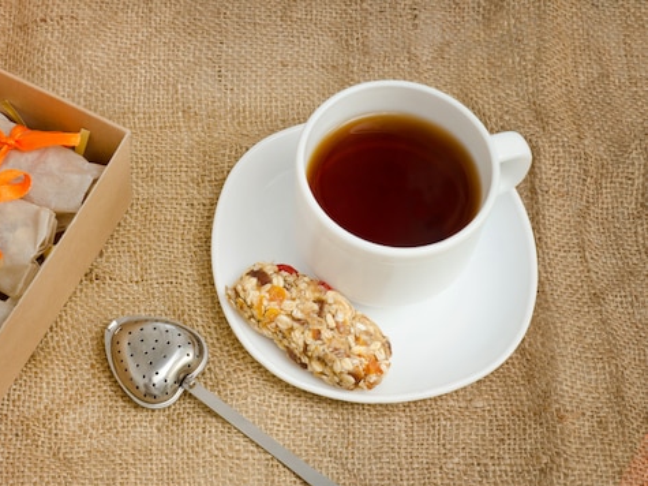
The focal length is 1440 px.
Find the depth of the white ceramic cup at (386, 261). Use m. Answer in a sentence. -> The camera's distance to the white ceramic cup at (386, 261) comes out to 0.609 m.
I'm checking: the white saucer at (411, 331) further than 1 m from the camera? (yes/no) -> No
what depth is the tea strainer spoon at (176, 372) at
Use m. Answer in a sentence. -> Relative to the camera, the tea strainer spoon at (176, 372) sits at a depth of 0.662 m.
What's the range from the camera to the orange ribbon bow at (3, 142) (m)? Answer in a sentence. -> The depth of the orange ribbon bow at (3, 142) is 0.675 m.
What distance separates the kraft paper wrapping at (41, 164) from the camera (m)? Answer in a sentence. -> From the viewpoint of this photo, the kraft paper wrapping at (41, 164) is 0.678 m away.
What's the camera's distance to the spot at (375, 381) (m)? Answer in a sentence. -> The distance from the camera to the spot at (375, 381) is 0.636 m.
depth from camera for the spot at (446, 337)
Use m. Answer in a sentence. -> The camera's distance to the spot at (446, 337) comes out to 0.655 m.
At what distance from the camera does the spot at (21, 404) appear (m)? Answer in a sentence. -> The camera's distance to the spot at (21, 404) comes out to 0.669 m.
